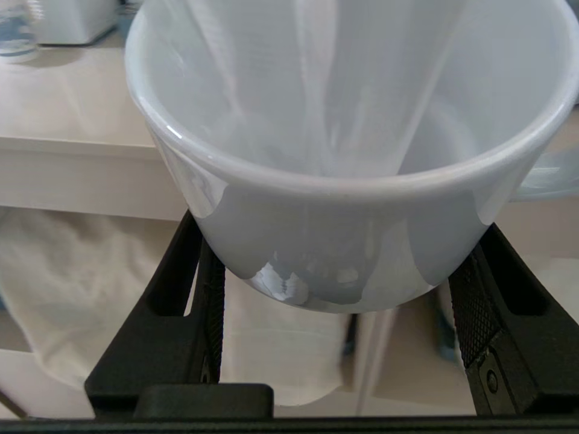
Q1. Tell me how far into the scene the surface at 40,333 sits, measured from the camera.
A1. Approx. 0.750 m.

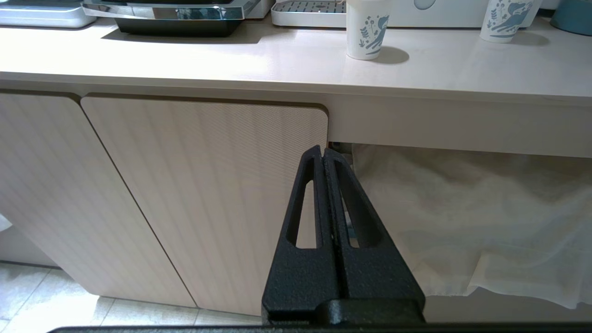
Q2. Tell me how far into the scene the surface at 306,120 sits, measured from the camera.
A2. Approx. 0.458 m.

